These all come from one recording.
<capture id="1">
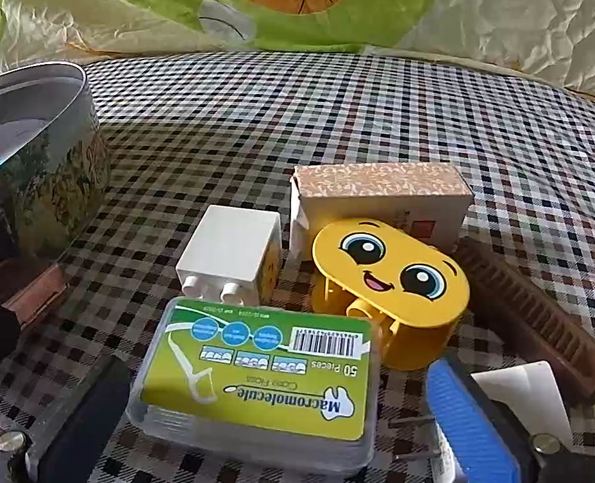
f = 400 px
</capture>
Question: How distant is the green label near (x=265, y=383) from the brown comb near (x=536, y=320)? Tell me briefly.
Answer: 11.0 cm

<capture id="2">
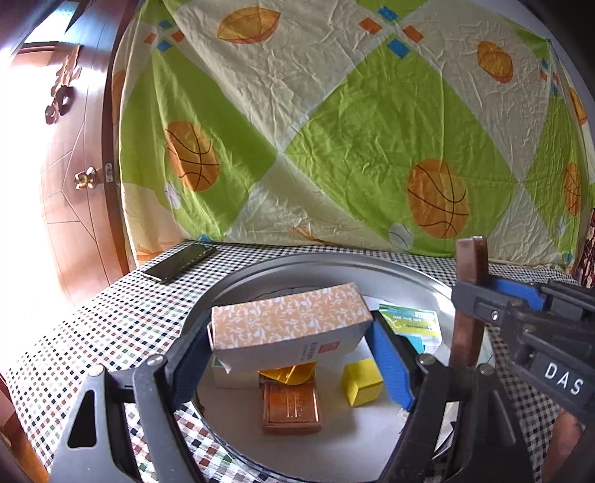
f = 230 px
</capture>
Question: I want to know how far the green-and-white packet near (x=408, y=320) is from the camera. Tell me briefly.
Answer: About 21.0 cm.

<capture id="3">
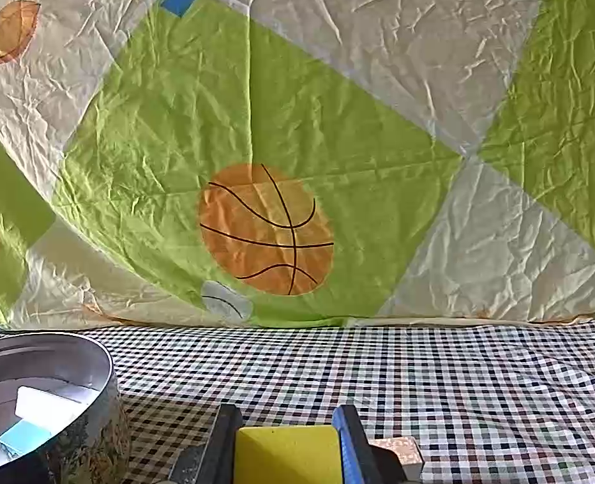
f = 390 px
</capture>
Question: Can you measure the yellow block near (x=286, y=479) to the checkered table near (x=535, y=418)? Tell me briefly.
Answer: Approximately 27.4 cm.

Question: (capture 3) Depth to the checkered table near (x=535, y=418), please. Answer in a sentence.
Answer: It's roughly 25.5 cm from the lens.

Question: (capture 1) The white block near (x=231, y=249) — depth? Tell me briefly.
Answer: Close to 14.7 cm.

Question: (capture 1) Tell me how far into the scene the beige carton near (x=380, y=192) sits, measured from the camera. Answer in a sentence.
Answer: It's 15.4 cm away.

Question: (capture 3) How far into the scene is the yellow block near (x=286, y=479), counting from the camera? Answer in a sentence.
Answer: The yellow block near (x=286, y=479) sits about 8.4 cm away.

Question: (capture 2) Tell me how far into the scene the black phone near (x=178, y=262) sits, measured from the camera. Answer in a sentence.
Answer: Its depth is about 40.2 cm.

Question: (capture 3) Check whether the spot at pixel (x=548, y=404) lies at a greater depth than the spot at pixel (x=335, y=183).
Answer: no

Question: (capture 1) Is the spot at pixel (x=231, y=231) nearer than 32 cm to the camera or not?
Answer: yes

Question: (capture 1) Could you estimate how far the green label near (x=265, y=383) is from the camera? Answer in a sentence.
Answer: That's 11.3 cm.

